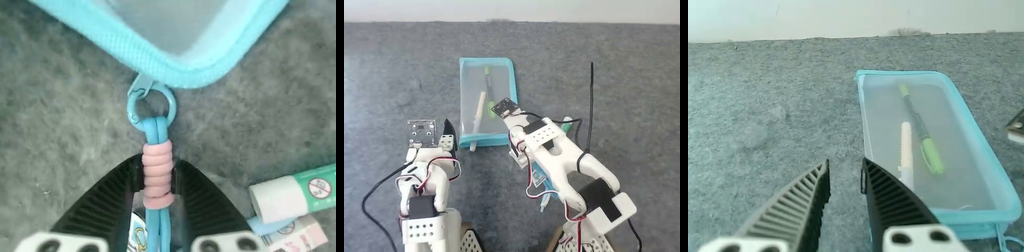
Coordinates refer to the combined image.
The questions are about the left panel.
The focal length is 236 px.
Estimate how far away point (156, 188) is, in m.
0.119
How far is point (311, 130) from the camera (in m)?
0.121
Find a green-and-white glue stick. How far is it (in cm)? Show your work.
Pixel: (294, 194)
Opposite edges: (291, 175), (302, 215)
Span in pixels = √((302 - 291)² + (215 - 175)²) = 41 px
Physical span ≈ 2.1 cm
Depth = focal length · physical span / span in pixels = 236 · 2.1 / 41 = 12.1 cm
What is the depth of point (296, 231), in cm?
12.9
